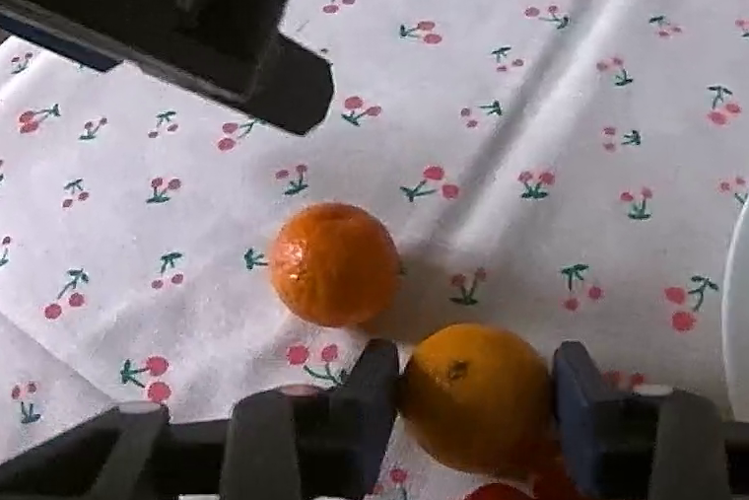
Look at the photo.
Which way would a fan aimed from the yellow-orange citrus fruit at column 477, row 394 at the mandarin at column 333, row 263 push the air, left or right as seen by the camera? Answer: Left
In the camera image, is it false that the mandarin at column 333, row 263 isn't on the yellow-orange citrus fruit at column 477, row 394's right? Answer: No
